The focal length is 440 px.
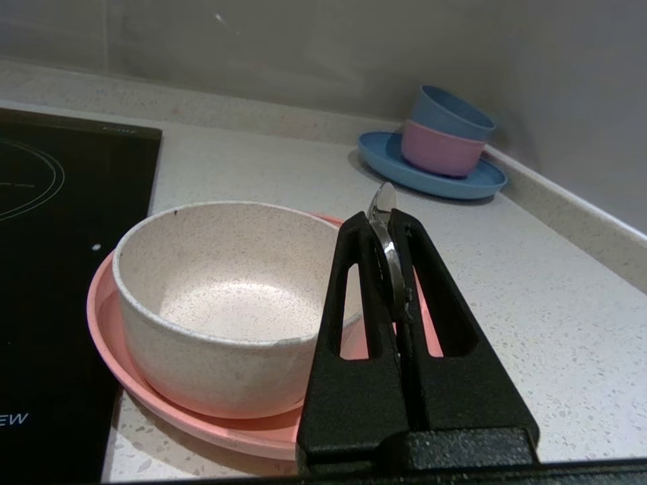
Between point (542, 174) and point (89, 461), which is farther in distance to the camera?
point (542, 174)

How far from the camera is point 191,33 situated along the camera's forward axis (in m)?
0.561

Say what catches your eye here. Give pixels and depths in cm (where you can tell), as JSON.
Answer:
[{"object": "silver fork", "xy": [389, 252]}, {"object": "pale-pink plate", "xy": [125, 377], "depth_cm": 16.8}, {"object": "blue bowl", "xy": [449, 115], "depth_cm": 55.2}, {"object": "cream-white bowl", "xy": [220, 302], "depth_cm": 25.4}, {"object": "blue plate", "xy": [435, 178]}, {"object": "black induction hob", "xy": [5, 270], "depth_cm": 25.3}]

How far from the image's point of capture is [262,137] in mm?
612

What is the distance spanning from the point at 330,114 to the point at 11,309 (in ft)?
1.647

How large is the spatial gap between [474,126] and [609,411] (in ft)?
1.309

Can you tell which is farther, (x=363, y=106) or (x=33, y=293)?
(x=363, y=106)

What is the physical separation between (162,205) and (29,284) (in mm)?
142

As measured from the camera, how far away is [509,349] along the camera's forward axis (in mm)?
281

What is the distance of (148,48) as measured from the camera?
557 millimetres

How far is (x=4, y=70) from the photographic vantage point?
1.741 feet

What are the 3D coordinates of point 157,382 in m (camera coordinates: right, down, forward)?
(-0.065, 0.055, 0.177)

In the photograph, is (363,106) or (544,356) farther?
(363,106)

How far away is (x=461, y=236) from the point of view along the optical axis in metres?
0.443

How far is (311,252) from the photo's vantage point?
25.7 centimetres

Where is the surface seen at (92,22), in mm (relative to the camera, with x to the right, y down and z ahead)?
(-268, -257, 531)

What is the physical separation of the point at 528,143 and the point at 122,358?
0.581 m

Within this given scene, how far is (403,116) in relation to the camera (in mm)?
689
